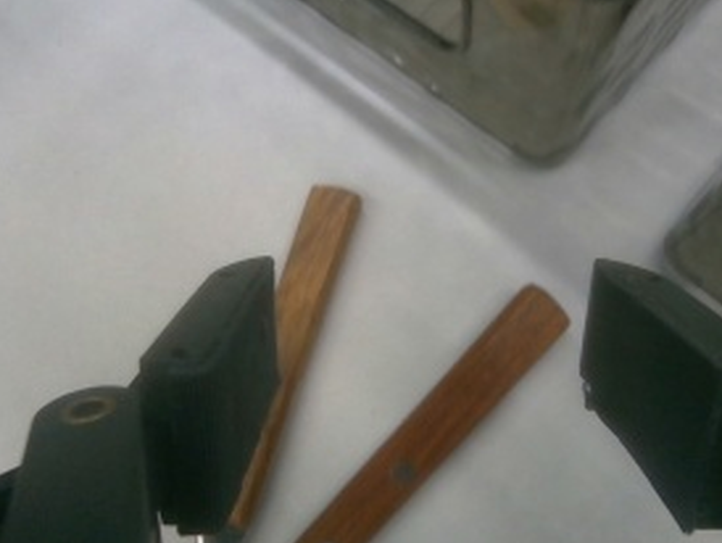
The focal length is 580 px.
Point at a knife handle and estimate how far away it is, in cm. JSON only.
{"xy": [528, 325], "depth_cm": 15.4}
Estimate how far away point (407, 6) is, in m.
0.20
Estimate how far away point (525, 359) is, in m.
0.15
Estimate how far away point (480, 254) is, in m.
0.17
